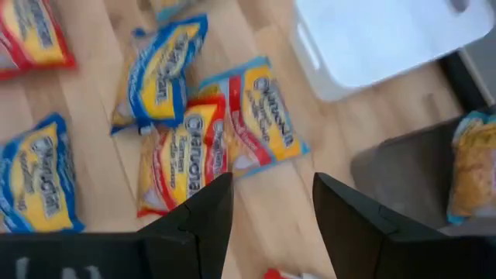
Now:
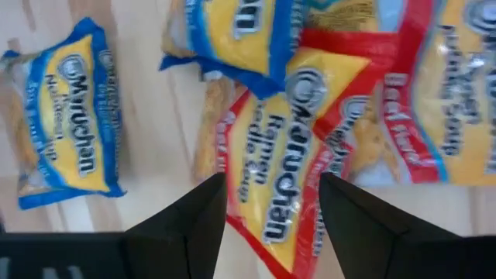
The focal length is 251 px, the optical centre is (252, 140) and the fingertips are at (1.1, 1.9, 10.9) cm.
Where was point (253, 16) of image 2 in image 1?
[164, 92]
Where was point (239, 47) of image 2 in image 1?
[159, 108]
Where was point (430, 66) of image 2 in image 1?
[246, 105]
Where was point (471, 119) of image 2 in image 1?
[268, 123]
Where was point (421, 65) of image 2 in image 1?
[242, 105]
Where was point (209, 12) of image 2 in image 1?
[142, 94]
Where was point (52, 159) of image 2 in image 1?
[21, 209]
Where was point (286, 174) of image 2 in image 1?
[193, 163]
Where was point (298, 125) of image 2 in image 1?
[194, 138]
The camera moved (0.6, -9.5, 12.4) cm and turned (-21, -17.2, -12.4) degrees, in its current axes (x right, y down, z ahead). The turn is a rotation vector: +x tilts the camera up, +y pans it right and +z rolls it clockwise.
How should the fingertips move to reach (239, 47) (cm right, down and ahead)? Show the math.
Same point in image 1: (159, 108)
Lens distortion: small
Corrected for the turn = (159, 108) rotated by (21, 17.2, 12.4) degrees = (252, -3)
Disparity in y = -3 − 47 = -50 px
Pixels from centre = -3 − 140 = -143 px
Depth = (focal length × move down − pixels from centre × move ahead) ÷ disparity = (251 × (-9.5) − (-143) × 12.4) ÷ (-50) = (-2384.5 − (-1773.2)) ÷ (-50) = -611.3 ÷ (-50) = 12.2 cm
Right of the camera = (x − centre x) × depth ÷ focal length = (239 − 252) × 12.2 ÷ 251 = -0.6 cm
Down from the camera = (y − centre y) × depth ÷ focal length = (47 − 140) × 12.2 ÷ 251 = -4.5 cm
From the fingertips = (right, down, depth) − fingertips = (-0.6, -4.5, 12.2) − (1.1, 1.9, 10.9) = (-1.7, -6.4, 1.3) cm
Between the fingers? no
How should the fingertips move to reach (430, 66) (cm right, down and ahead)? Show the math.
Same point in image 1: (246, 105)
Lens distortion: small
Corrected for the turn = (246, 105) rotated by (21, 17.2, 12.4) degrees = (349, 5)
Disparity in x = 349 − 430 = -81 px
Pixels from centre = 349 − 252 = 97 px
Depth = (focal length × move right − pixels from centre × move ahead) ÷ disparity = (251 × 0.6 − 97 × 12.4) ÷ (-81) = (150.6 − 1202.8) ÷ (-81) = -1052.2 ÷ (-81) = 13.0 cm
Right of the camera = (x − centre x) × depth ÷ focal length = (430 − 252) × 13.0 ÷ 251 = 9.2 cm
Down from the camera = (y − centre y) × depth ÷ focal length = (66 − 140) × 13.0 ÷ 251 = -3.8 cm
From the fingertips = (right, down, depth) − fingertips = (9.2, -3.8, 13.0) − (1.1, 1.9, 10.9) = (8.1, -5.7, 2.1) cm
Between the fingers? no
